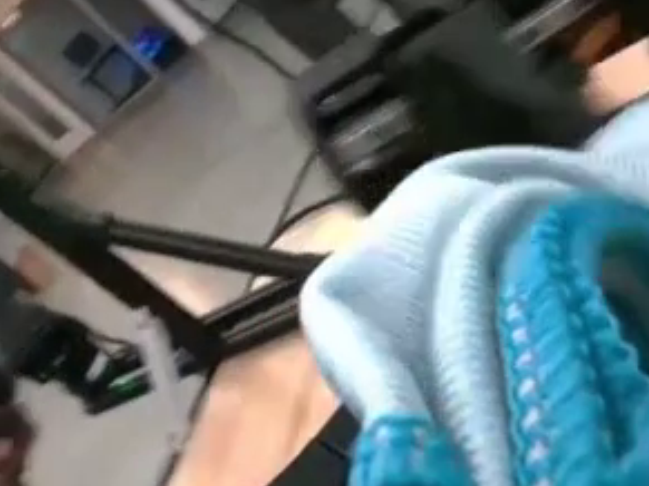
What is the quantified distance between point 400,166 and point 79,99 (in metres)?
4.819

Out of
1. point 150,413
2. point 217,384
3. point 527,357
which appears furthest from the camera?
point 150,413

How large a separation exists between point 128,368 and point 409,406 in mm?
905

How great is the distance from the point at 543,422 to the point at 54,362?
35.70 inches

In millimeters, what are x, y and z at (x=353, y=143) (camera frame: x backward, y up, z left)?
(-232, 32, -10)

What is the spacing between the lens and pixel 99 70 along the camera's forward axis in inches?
185.21

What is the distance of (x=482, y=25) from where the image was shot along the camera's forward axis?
20.9 centimetres

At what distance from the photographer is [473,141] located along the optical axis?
8.52 inches

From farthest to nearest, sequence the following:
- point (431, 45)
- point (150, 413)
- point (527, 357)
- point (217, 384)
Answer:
1. point (150, 413)
2. point (217, 384)
3. point (431, 45)
4. point (527, 357)

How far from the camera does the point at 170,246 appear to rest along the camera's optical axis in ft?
2.248

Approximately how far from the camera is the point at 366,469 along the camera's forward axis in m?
0.068

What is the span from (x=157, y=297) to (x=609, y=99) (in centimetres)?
47.3

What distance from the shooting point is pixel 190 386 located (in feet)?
2.578

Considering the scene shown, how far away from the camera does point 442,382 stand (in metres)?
0.083

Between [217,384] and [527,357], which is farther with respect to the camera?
[217,384]

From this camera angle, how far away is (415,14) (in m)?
0.223

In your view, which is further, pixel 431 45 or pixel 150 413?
pixel 150 413

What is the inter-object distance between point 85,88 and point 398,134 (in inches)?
190.08

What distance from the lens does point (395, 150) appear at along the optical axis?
0.772 feet

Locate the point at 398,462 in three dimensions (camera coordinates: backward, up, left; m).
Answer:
(-0.069, -0.021, -0.007)

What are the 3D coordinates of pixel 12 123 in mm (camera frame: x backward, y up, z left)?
(-4610, 747, 1954)

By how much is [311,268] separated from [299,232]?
0.194 meters
